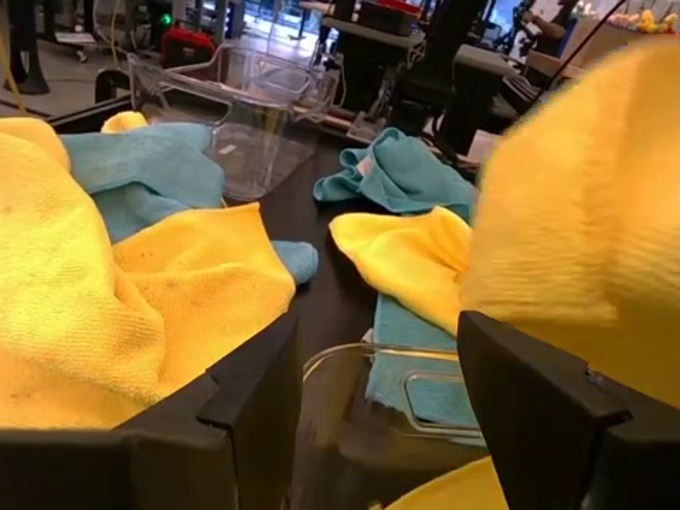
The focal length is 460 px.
I need the actual distance from pixel (488, 131) to pixel (357, 322), not the on-screen one. I need it in mm. I get 902 millimetres.
depth of pixel (255, 189)
I need it in mm. Around 501 millimetres.
Estimate depth: pixel (357, 322). I need it in mm. The depth is 355 millimetres.
in the picture how much farther away pixel (71, 34) is than pixel (449, 37)
I need it in mm. 3770 millimetres.
